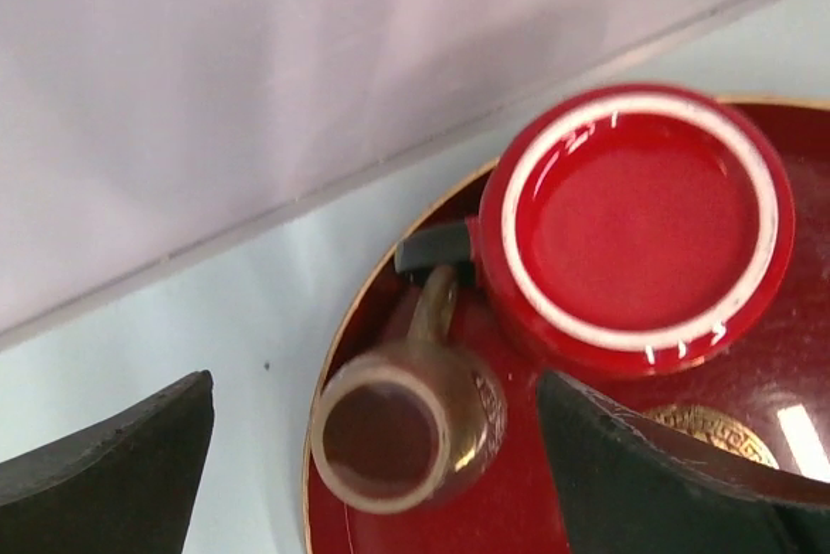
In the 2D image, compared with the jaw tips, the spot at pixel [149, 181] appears higher.
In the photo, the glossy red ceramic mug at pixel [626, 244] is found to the right of the gripper.
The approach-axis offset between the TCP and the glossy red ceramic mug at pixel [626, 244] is 3 centimeters.
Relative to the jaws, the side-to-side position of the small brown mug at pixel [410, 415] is 1 centimeter to the right.
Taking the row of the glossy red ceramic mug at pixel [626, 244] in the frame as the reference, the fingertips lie below it.
